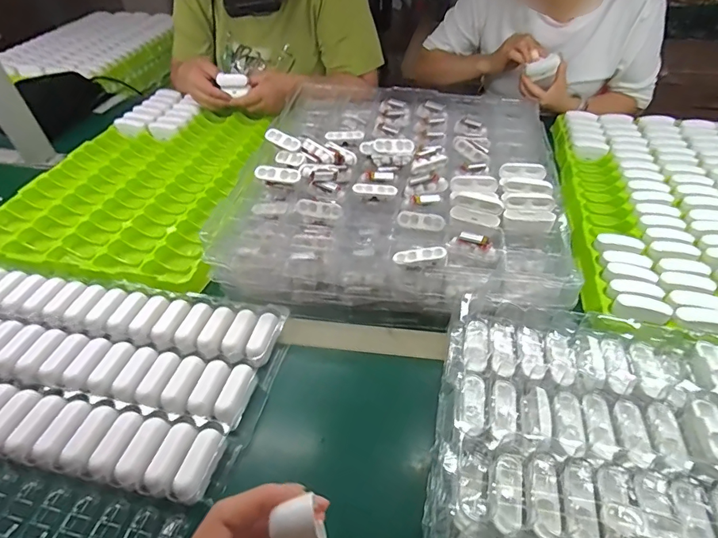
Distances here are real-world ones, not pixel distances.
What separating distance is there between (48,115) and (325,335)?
0.788m

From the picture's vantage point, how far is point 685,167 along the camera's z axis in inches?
27.22

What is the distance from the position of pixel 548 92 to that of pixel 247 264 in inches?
27.61

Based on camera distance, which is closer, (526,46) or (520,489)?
(520,489)

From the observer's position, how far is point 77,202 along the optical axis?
0.755 m

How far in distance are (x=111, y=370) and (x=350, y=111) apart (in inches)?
22.18

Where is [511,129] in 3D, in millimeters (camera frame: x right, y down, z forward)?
(272, -248, 719)

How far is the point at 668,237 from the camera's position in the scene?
584 mm

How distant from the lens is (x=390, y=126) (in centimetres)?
72.7

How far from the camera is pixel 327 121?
0.767 meters

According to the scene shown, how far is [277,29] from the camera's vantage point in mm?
942

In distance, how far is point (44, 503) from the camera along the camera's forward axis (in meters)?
0.413

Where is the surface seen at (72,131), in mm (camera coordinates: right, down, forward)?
(-608, -293, 924)

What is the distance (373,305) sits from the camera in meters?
0.546

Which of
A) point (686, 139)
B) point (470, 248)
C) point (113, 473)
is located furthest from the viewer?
point (686, 139)

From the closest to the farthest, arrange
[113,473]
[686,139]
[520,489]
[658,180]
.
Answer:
1. [520,489]
2. [113,473]
3. [658,180]
4. [686,139]

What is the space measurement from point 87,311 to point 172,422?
8.45 inches

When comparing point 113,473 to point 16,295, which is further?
point 16,295

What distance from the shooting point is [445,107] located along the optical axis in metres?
0.757

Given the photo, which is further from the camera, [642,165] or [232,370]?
[642,165]

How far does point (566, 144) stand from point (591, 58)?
212mm

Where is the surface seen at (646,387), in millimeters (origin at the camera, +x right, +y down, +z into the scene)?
(299, 123, 413)

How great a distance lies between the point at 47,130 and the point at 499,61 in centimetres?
93.1
